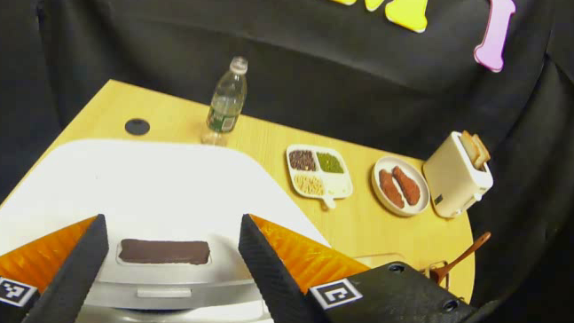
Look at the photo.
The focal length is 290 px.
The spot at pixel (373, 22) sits 62.0 cm from the camera.
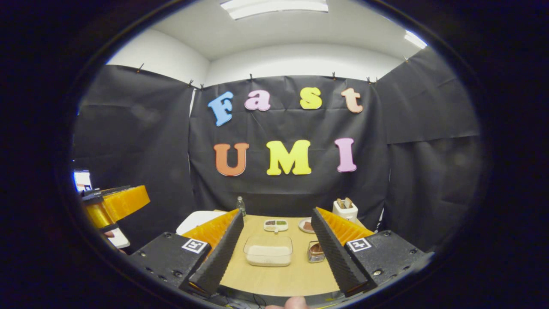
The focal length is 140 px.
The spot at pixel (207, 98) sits 110.8 cm from the camera.
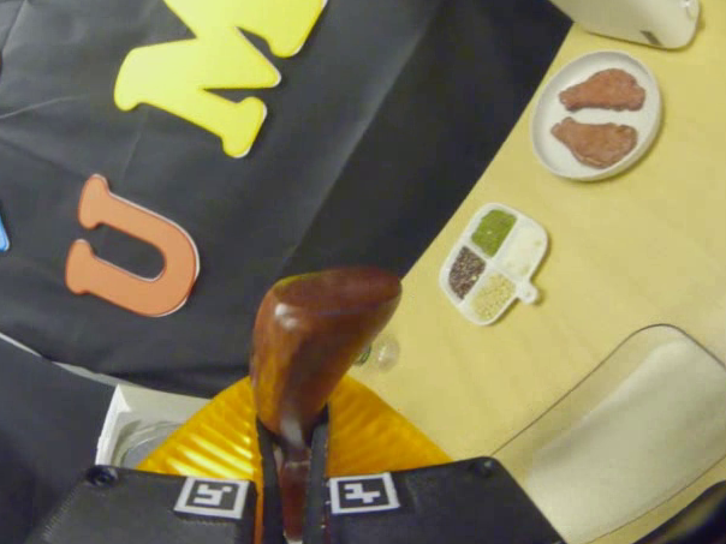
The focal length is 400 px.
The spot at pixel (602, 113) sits 40.2 cm from the camera.
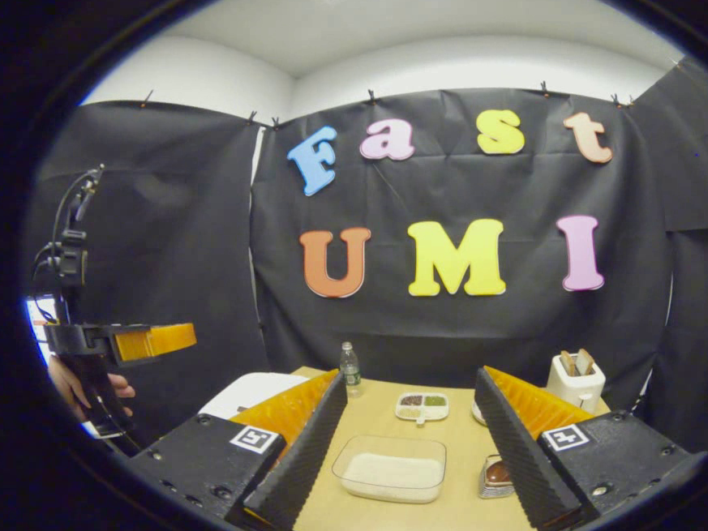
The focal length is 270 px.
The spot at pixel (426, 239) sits 96.1 cm from the camera.
